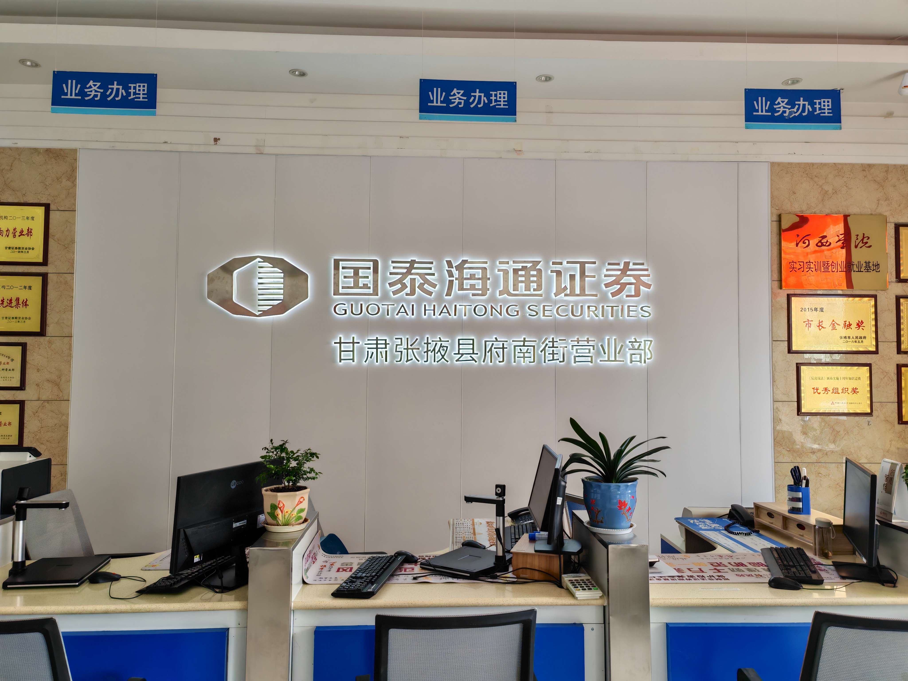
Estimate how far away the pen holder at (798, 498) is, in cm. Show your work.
Edge pixels: (798, 485), (798, 514)
Actual size ≈ 13.0 cm
Size in the image = 514 - 485 = 29 px
Focal length ≈ 710 px
Depth = focal length * actual size / size in the image = 710 * 13.0 / 29 = 318.3 cm
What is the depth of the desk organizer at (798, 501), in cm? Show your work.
Edge pixels: (798, 485), (798, 514)
Actual size ≈ 13.0 cm
Size in the image = 514 - 485 = 29 px
Depth = focal length * actual size / size in the image = 710 * 13.0 / 29 = 318.3 cm
